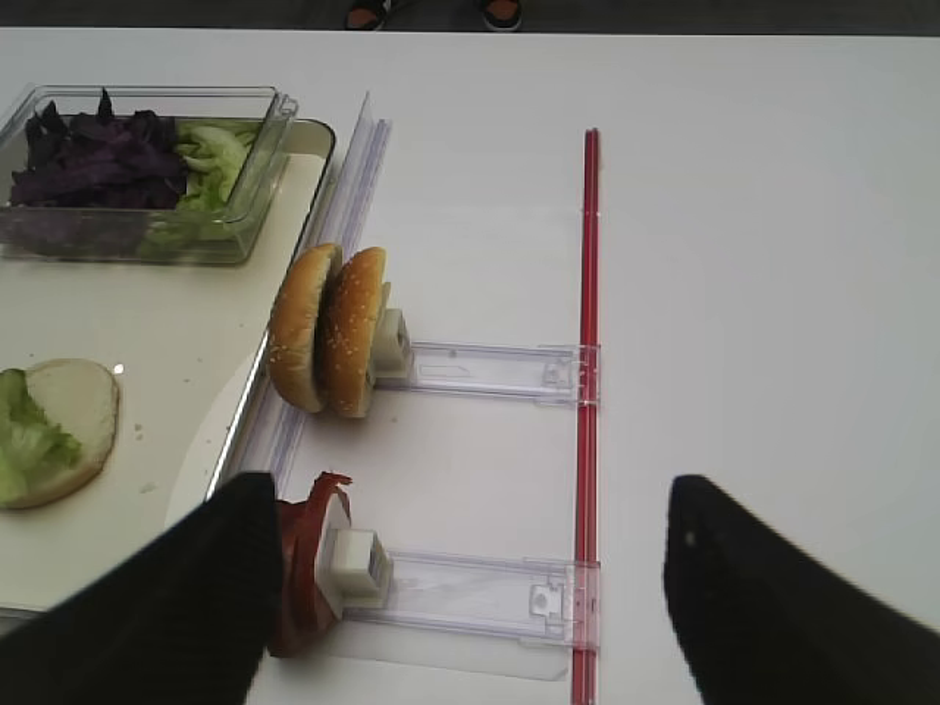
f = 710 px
1. gripper has to go left to reach the red strip? True or false?
false
2. Quick one: depth of the red strip?
about 36.1 cm
